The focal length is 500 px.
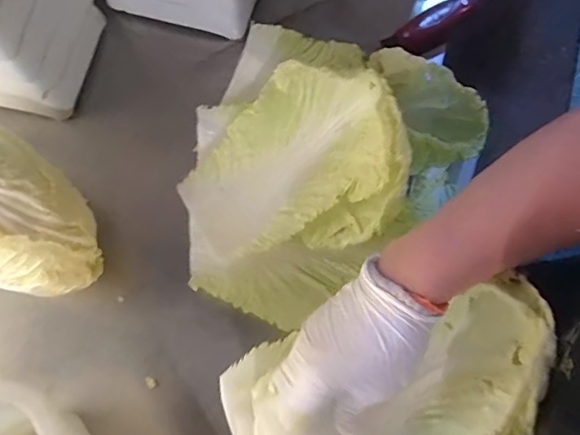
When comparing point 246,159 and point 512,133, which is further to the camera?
point 512,133

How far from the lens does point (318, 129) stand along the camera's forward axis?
1.567ft

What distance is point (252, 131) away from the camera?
1.544ft

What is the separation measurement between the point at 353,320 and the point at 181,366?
8.46 inches

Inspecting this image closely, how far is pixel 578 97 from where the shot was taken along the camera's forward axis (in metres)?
1.30

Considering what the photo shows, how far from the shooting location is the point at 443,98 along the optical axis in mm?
474

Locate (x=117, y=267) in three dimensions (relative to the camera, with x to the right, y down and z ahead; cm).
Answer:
(-16.7, 4.9, 48.5)

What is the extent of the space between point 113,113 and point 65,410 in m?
0.30

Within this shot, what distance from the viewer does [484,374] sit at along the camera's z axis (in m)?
0.36

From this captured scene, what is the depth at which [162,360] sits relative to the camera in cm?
45.7

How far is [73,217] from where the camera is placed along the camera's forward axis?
1.363 ft

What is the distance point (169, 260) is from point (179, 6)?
25.9cm

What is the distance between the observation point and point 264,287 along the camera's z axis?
1.498 feet

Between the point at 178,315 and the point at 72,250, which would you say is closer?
the point at 72,250

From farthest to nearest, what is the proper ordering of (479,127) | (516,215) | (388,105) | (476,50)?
(476,50) > (479,127) > (388,105) > (516,215)

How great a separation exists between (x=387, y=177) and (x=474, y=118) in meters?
0.12

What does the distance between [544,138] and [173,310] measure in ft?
1.14

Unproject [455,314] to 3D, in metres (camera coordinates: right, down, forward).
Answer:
(0.123, 0.071, 0.369)

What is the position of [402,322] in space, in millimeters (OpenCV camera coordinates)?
(67, 63, 298)

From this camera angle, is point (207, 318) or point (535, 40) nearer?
point (207, 318)

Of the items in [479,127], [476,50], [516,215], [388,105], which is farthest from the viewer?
[476,50]

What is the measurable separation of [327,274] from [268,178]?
0.11 m

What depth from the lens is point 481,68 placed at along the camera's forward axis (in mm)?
1316
